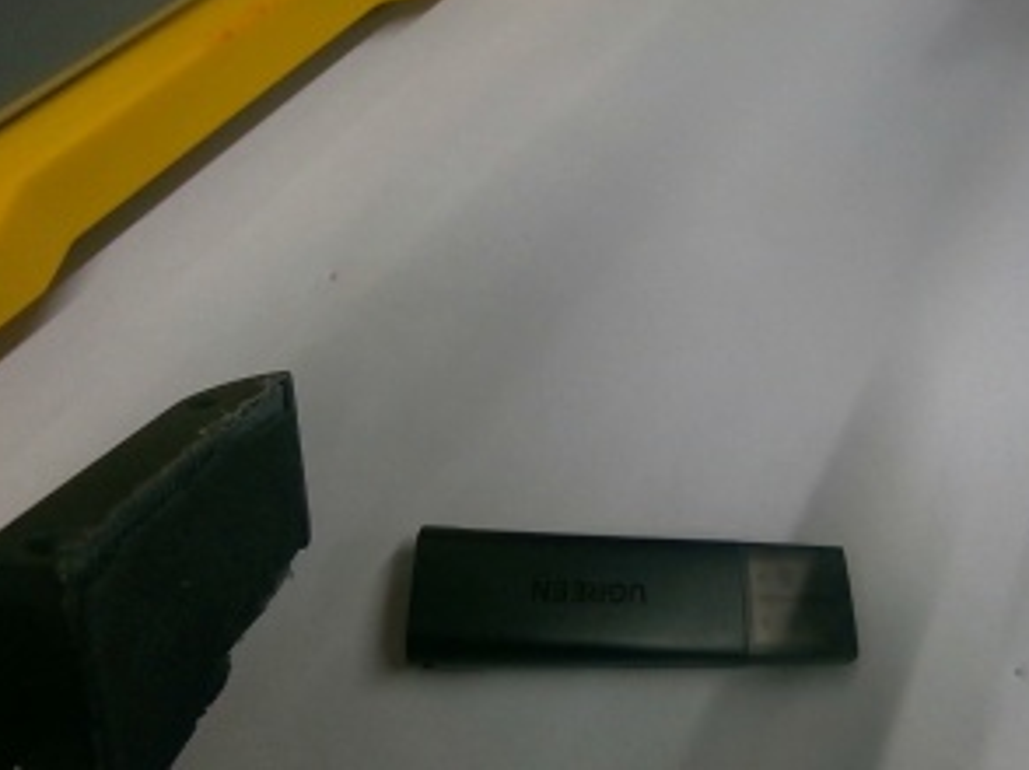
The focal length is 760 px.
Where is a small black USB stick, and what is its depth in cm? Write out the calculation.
Pixel: (628, 596)
Opposite edges: (411, 594), (848, 594)
Size in pixels = 848 − 411 = 437 px
Actual size ≈ 6.1 cm
Depth = focal length × actual size / size in pixels = 760 × 6.1 / 437 = 10.6 cm
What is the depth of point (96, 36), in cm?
11.8
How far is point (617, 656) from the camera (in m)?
0.102
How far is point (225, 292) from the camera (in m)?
0.134
